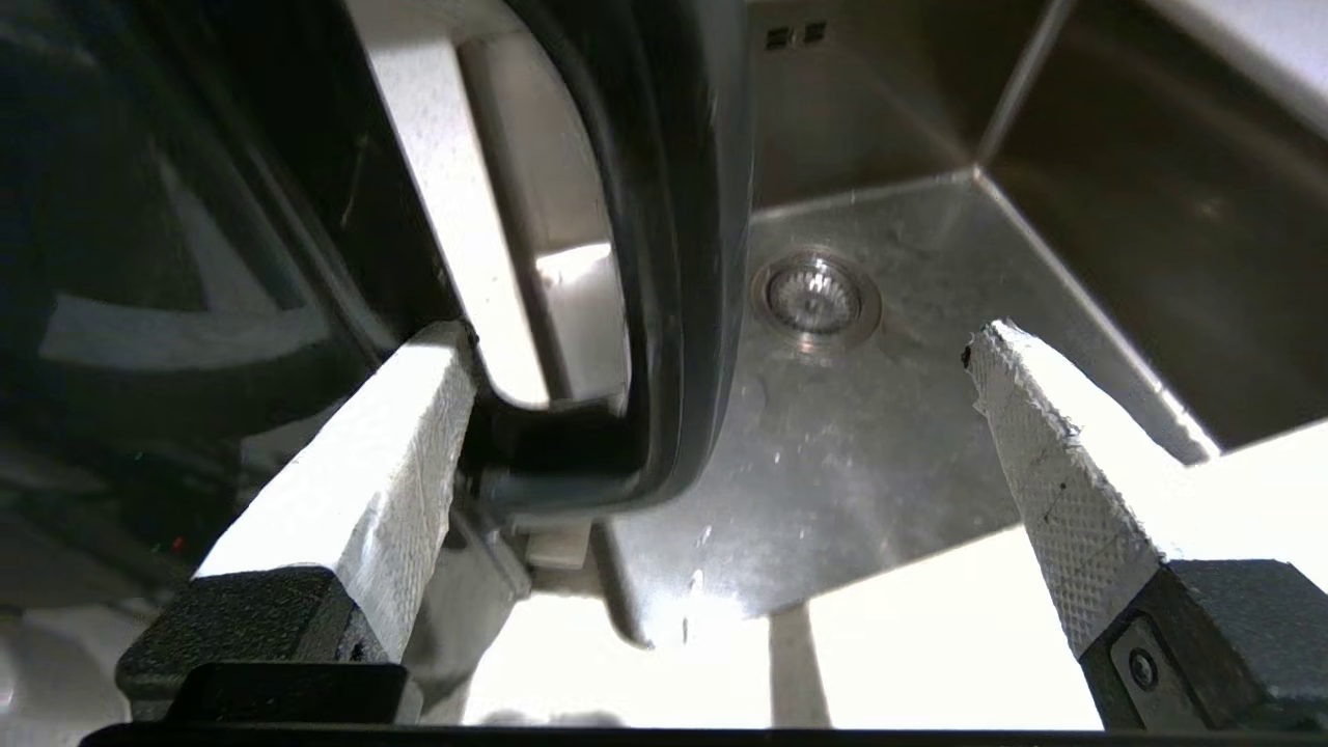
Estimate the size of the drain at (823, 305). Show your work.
True span ≈ 11.1 cm
Opposite edges: (771, 262), (864, 338)
Span in pixels = √((864 - 771)² + (338 - 262)²) = 120 px
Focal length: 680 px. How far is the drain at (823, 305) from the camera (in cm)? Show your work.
Depth = focal length · true span / span in pixels = 680 · 11.1 / 120 = 62.9 cm
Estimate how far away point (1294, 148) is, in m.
0.438
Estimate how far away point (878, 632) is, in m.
0.233
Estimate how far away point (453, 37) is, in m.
0.426
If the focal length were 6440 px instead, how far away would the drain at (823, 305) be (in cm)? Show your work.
Depth = focal length · true span / span in pixels = 6440 · 11.1 / 120 = 595.7 cm
